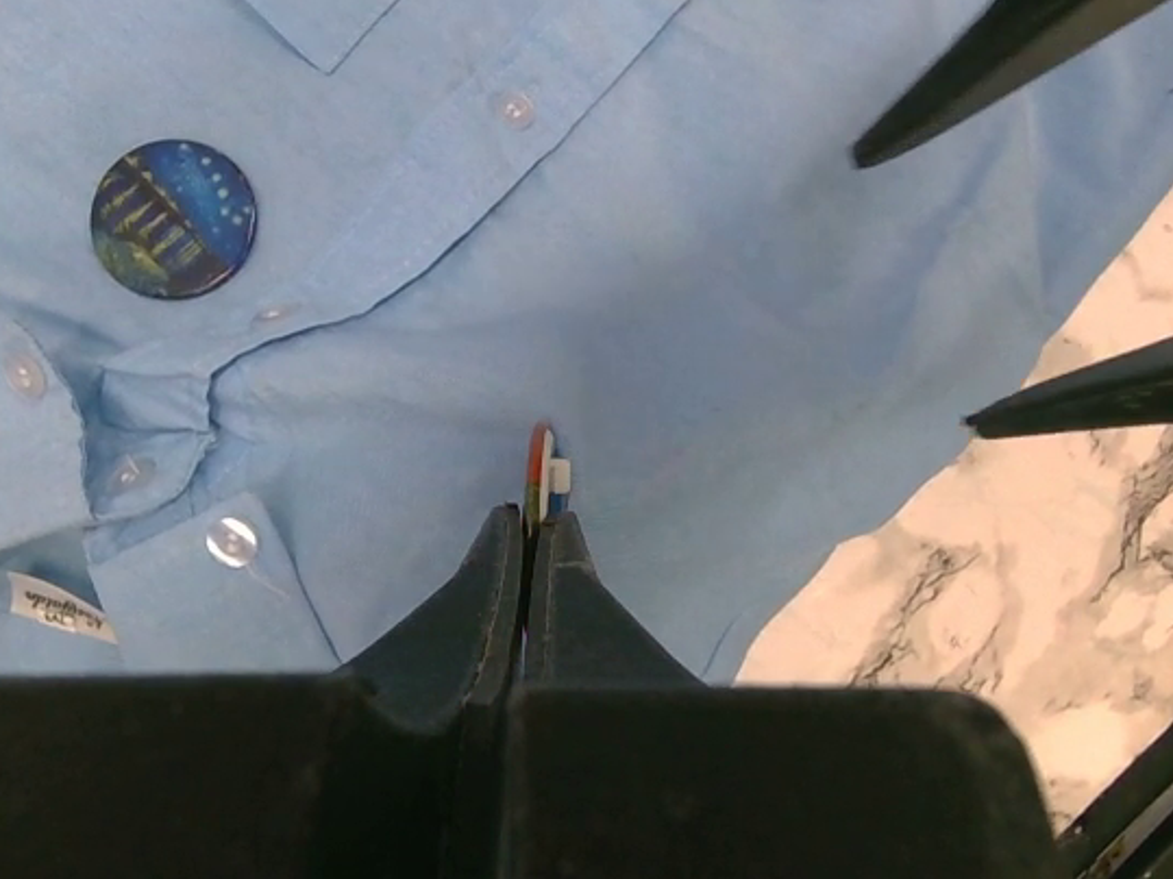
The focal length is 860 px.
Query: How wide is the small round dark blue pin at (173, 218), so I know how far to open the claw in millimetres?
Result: ~42 millimetres
